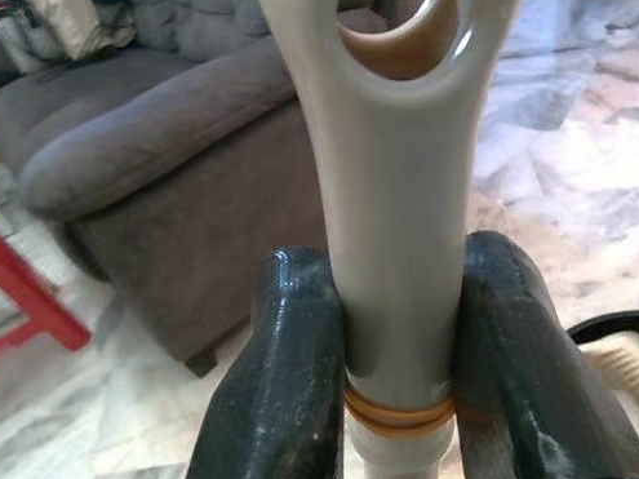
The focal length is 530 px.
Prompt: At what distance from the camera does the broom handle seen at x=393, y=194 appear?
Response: Maybe 67 mm.

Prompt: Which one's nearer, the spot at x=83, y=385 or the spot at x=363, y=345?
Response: The spot at x=363, y=345, by the look of it.

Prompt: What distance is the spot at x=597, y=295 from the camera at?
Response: The depth is 1002 mm.

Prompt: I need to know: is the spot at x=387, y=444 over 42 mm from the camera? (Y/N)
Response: Y

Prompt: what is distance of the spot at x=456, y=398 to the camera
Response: Estimated at 84 mm.

